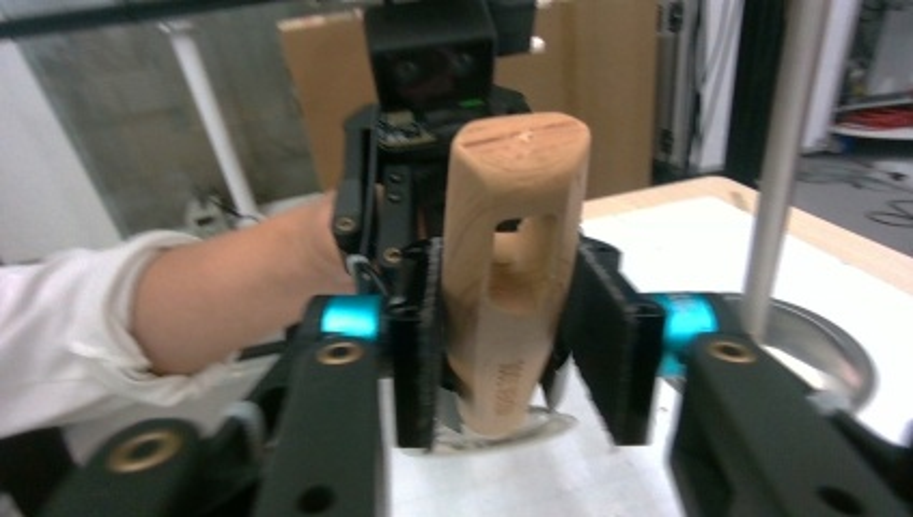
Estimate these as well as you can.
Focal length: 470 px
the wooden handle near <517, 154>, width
About 23mm

